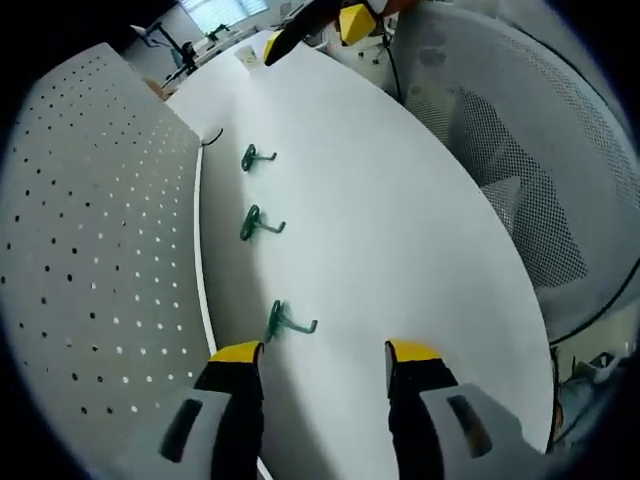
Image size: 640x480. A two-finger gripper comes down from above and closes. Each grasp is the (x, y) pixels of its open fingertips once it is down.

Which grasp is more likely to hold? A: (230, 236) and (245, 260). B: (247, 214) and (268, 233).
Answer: B

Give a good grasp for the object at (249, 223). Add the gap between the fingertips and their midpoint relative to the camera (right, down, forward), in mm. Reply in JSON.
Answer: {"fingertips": [[237, 228], [277, 223]], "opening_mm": 59, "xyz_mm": [-78, -21, 240]}

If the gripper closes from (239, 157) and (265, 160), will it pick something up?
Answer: Yes

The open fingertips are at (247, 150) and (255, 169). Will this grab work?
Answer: Yes

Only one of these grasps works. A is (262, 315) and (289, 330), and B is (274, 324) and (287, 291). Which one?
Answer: A

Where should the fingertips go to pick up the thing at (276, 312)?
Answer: [[265, 315], [286, 329]]

